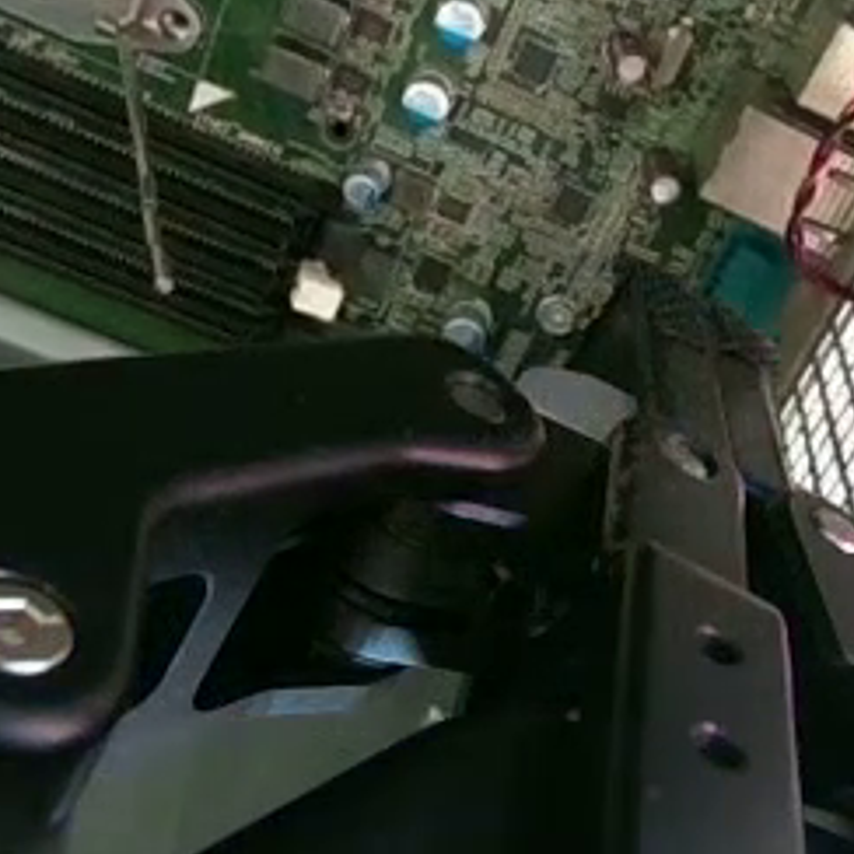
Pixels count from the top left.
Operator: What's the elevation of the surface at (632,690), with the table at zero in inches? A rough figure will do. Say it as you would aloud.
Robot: Seven inches.
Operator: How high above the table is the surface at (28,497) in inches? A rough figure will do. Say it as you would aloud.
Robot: Seven inches.
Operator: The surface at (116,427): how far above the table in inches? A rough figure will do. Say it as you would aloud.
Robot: Seven inches.
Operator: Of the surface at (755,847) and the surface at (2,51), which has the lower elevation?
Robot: The surface at (2,51).
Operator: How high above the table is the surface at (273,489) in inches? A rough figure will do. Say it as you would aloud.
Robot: Six inches.
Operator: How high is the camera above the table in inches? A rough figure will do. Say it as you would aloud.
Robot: Ten inches.
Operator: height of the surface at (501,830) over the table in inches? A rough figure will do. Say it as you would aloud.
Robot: Seven inches.
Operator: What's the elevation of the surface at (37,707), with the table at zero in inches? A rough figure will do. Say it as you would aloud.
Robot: Seven inches.
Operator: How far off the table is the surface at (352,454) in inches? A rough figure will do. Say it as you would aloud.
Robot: Six inches.
